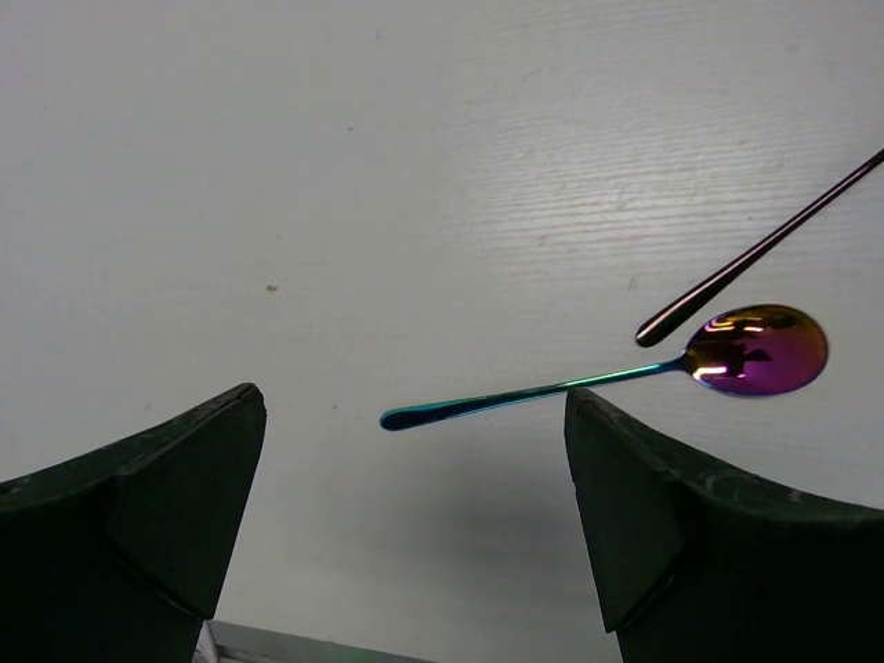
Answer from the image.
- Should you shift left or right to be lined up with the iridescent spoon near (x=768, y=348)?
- Right
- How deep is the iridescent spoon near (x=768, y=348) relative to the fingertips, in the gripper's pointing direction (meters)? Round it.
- 0.06 m
